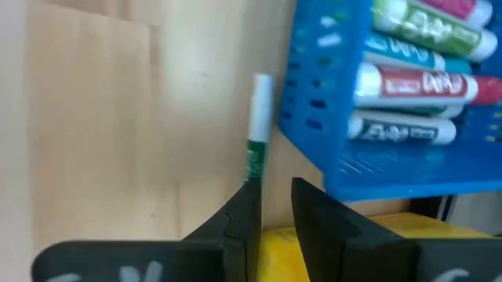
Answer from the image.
Up/down to aim the fingers at the green-and-white marker at (256, 128) (camera frame) ... Up.
Up/down to aim the fingers at the blue bin at (392, 117) (camera frame) ... Up.
the blue bin at (392, 117) L/R of the jaws ... Right.
